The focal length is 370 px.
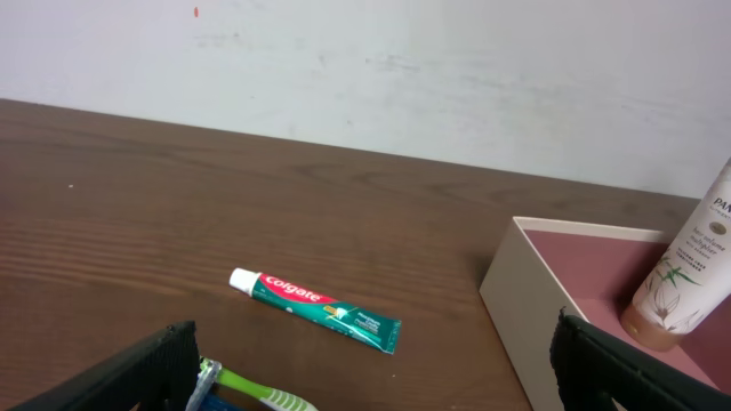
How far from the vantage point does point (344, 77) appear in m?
0.548

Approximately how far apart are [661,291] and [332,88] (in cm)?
46.2

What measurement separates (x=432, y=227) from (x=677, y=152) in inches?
20.56

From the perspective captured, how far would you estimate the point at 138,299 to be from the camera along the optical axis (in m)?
0.292

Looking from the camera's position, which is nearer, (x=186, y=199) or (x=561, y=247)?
(x=561, y=247)

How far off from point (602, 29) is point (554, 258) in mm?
381

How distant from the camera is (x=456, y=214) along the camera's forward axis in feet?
1.621

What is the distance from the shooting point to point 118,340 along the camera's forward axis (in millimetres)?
261

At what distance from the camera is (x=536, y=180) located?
2.084ft

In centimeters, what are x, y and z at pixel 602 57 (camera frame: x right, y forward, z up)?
(35.0, 55.0, 22.3)

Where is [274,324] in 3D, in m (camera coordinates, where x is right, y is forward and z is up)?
(-0.075, 0.296, -0.095)

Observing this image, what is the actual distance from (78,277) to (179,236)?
86mm

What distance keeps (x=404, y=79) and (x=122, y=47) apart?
0.399 meters

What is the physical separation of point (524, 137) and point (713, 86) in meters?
0.299

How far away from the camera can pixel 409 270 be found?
382 millimetres

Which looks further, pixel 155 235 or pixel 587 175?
pixel 587 175

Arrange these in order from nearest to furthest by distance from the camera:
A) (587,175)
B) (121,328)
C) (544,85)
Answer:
1. (121,328)
2. (544,85)
3. (587,175)

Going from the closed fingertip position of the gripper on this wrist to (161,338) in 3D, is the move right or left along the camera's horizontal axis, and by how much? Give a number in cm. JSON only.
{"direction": "left", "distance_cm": 4.6}

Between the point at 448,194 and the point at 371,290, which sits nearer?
the point at 371,290

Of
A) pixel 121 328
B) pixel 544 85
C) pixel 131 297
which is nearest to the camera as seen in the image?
pixel 121 328

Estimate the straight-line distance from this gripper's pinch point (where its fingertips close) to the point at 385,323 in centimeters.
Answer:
21.8

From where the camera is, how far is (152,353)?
0.078 meters

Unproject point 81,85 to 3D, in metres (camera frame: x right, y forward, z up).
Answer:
(-0.419, 0.535, 0.177)

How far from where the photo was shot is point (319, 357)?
0.278m

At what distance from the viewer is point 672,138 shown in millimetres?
633

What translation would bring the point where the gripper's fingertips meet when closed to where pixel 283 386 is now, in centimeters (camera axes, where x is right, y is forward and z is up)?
(-5.7, 15.9, -9.0)

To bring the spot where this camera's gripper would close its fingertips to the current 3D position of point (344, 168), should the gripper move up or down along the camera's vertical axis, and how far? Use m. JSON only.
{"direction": "up", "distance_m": 0.090}
